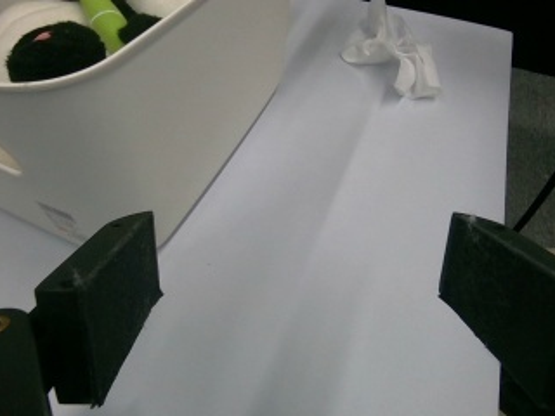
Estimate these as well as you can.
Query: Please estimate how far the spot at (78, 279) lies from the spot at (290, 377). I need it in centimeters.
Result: 18.1cm.
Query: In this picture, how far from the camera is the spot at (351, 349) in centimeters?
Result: 23.0cm.
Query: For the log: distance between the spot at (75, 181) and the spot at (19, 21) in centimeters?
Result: 10.6cm.
